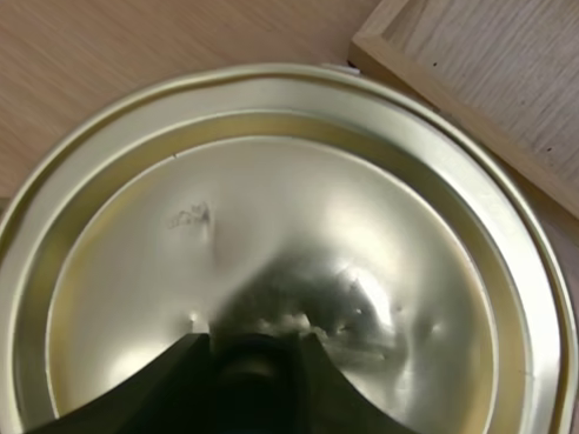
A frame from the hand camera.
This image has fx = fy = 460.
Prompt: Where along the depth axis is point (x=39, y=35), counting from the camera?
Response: 0.212 m

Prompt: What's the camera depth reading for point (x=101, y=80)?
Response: 0.209 m

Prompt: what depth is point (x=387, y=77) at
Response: 0.180 m

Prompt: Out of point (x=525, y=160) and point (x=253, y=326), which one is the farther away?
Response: Point (x=525, y=160)

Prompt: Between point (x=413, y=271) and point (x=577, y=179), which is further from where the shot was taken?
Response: Point (x=577, y=179)

